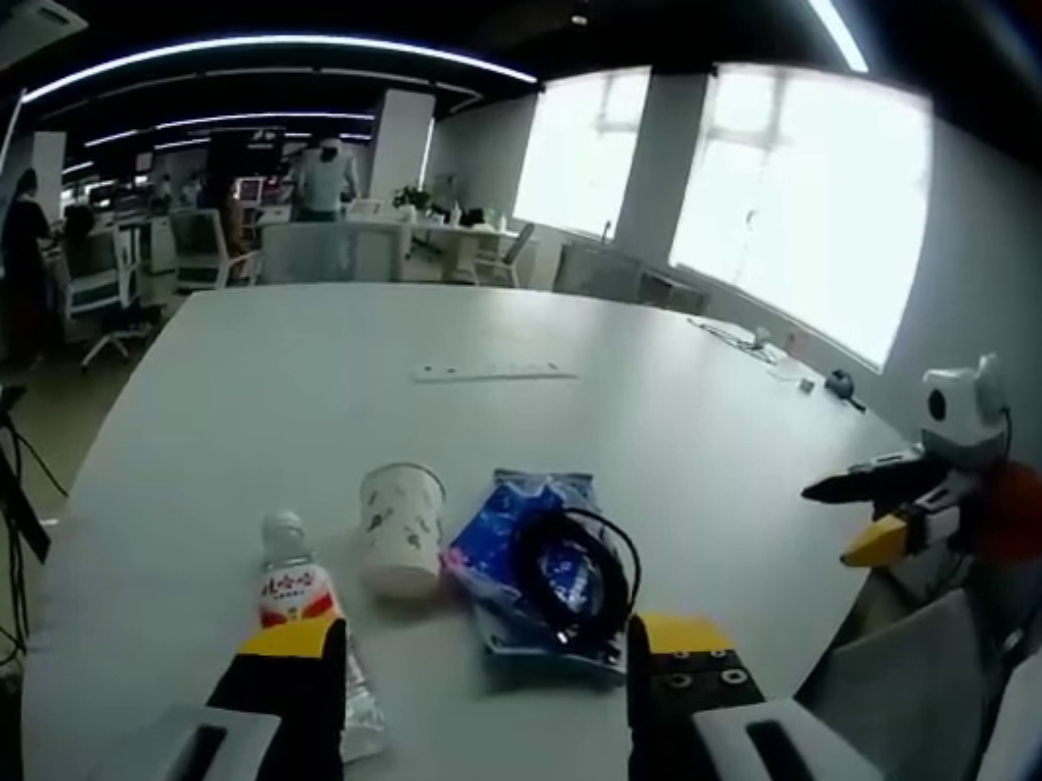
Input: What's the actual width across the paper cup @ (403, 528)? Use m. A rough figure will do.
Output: ~0.06 metres
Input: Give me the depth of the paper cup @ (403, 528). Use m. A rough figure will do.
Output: ~0.26 metres
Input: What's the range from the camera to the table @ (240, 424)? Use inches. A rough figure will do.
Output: ~16 inches
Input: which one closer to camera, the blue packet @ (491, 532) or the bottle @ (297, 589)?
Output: the bottle
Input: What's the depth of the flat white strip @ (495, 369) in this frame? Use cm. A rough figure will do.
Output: ~66 centimetres
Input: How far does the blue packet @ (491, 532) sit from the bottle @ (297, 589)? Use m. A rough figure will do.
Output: ~0.17 metres
